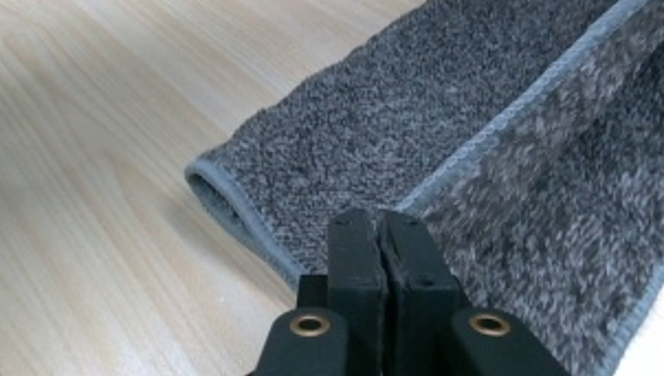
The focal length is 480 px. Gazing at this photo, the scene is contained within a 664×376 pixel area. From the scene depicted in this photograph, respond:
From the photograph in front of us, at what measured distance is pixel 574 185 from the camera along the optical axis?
170mm

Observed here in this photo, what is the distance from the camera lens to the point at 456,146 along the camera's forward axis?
0.591ft

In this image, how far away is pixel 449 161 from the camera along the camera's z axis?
0.548 feet

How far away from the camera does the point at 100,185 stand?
0.180 m

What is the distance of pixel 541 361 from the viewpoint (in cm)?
6.1

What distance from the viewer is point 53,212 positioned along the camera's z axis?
17.4 centimetres

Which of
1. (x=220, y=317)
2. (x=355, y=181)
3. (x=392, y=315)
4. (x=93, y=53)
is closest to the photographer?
(x=392, y=315)

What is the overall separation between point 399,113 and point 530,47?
0.230 feet

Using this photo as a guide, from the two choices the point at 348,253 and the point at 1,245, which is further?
the point at 1,245

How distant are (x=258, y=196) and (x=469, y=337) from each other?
0.108 metres

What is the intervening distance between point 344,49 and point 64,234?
5.42 inches

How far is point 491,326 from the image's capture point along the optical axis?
0.071 m

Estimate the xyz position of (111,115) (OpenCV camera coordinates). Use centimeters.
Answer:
(-9.2, -3.0, 20.1)

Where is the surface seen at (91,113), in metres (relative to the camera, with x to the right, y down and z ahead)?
(-0.101, -0.031, 0.202)

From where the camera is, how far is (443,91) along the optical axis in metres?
0.198

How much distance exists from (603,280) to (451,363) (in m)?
0.107

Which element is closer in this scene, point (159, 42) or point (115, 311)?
point (115, 311)

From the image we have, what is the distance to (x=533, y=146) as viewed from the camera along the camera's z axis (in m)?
0.167

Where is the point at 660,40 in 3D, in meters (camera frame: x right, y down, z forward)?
(0.135, -0.060, 0.198)

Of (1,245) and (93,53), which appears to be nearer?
(1,245)

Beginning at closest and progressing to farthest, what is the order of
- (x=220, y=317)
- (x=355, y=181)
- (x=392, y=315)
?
(x=392, y=315)
(x=220, y=317)
(x=355, y=181)

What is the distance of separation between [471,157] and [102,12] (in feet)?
0.641

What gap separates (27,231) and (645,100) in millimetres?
241
